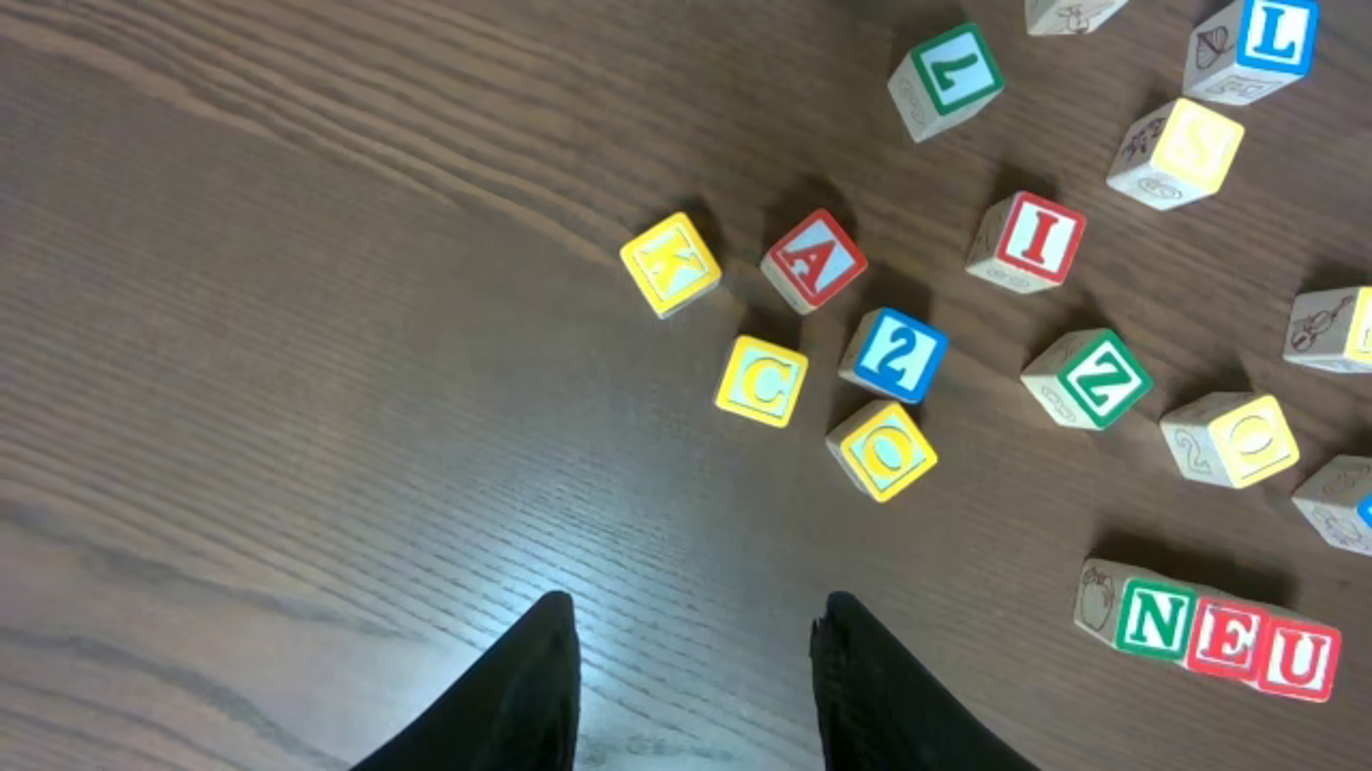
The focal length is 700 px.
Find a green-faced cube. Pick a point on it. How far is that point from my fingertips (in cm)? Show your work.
Where the fingertips would meet: at (683, 632), depth: about 9.5 cm
Green-faced cube: at (1087, 382), depth: about 27.4 cm
Ahead = object depth - fingertip depth = 27.4 - 9.5 = 17.9 cm
Right of the fingertips: about 15.8 cm
Down from the fingertips: about -3.5 cm
Total distance = sqrt(ahead^2 + right^2 + down^2) = sqrt(17.9^2 + 15.8^2 + (-3.5)^2) = 24.1 cm
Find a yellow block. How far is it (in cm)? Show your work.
Location: (669, 260)
Edges: (649, 229), (692, 298)
Apparent size = sqrt((692 - 649)^2 + (298 - 229)^2) = 81 px
Physical size: about 3.2 cm
Depth = focal length * physical size / apparent size = 700 * 3.2 / 81 = 27.7 cm
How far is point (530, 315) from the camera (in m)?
0.30
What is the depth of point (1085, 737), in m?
0.31
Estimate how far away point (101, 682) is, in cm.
30.0
